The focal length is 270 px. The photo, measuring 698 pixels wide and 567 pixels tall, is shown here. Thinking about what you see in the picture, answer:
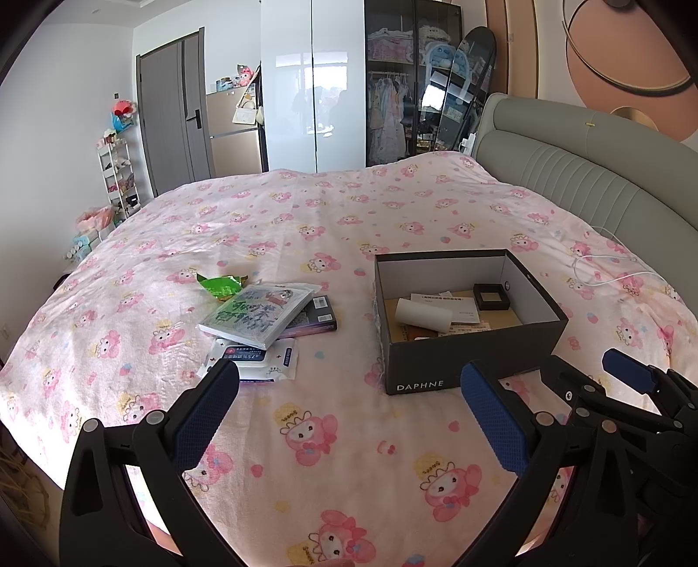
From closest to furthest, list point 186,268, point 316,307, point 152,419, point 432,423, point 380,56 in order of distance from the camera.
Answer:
1. point 152,419
2. point 432,423
3. point 316,307
4. point 186,268
5. point 380,56

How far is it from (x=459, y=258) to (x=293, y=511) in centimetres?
51.4

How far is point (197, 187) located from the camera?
1.186m

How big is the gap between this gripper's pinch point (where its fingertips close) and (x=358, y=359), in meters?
0.307

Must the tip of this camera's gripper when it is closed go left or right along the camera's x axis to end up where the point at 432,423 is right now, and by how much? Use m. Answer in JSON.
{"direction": "right", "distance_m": 0.117}

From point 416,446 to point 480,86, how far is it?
2.452 m

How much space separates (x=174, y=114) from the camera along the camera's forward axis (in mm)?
1882

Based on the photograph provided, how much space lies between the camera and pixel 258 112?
1.670 metres

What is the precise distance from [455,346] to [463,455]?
15.0 centimetres

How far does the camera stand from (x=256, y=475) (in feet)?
0.827

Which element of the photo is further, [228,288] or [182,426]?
[228,288]

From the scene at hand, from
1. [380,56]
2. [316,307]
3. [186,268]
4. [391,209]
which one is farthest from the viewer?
[380,56]

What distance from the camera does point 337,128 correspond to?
5.808ft

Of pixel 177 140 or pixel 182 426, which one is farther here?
pixel 177 140

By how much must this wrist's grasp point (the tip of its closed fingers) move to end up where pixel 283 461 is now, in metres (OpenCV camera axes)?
(-0.079, 0.186, 0.143)

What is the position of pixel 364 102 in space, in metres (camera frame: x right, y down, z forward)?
(0.130, -1.347, 1.659)

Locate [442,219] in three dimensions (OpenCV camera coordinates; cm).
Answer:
(30.9, -21.2, 82.0)

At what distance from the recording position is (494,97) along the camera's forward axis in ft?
3.467

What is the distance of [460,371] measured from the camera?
13.86 inches

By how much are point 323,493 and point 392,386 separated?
0.182 meters

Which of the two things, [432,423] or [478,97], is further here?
[478,97]

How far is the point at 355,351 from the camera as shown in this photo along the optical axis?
1.435 ft

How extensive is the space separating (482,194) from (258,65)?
2.030m

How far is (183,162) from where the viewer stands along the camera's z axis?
221.3cm

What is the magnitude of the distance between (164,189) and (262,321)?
9.561 feet

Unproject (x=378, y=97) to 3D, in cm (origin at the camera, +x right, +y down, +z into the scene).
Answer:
(23.6, -141.8, 167.6)

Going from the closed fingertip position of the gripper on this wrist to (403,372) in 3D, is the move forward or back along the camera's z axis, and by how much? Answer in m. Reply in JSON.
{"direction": "forward", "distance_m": 0.217}
